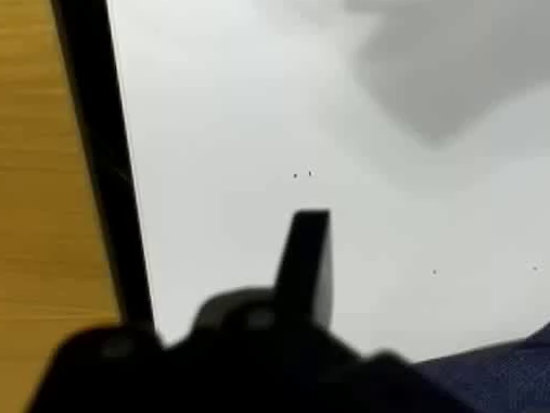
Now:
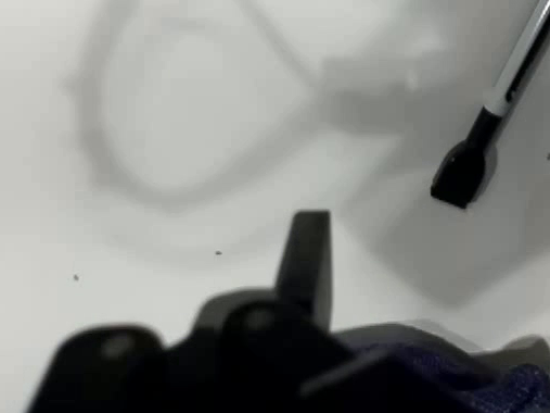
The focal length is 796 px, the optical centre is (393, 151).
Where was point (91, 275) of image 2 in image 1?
[448, 270]
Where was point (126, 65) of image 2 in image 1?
[515, 147]
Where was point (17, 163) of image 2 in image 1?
[425, 196]
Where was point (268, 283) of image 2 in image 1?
out of view
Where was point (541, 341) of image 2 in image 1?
out of view
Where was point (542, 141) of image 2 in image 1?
out of view
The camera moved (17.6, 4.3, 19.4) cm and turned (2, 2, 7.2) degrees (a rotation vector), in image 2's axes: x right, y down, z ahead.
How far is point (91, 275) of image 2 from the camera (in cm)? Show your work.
In image 1: (448, 270)
Lens distortion: small
With the camera's turn undone = (448, 270) rotated by (-2, -2, -7.2) degrees = (437, 292)
Disparity in x = 437 - 91 = 346 px
Pixels from centre = 437 - 393 = 44 px
Depth = (focal length × move right - pixels from centre × move ahead) / disparity = (796 × 17.6 - 44 × 19.4) / 346 = (14009.6 - 853.6) / 346 = 13156 / 346 = 38.0 cm
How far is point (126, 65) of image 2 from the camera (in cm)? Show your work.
In image 1: (515, 147)
Lens distortion: small
With the camera's turn undone = (515, 147) rotated by (-2, -2, -7.2) degrees = (487, 161)
Disparity in x = 487 - 126 = 361 px
Pixels from centre = 487 - 393 = 94 px
Depth = (focal length × move right - pixels from centre × move ahead) / disparity = (796 × 17.6 - 94 × 19.4) / 361 = (14009.6 - 1823.6) / 361 = 12186 / 361 = 33.8 cm
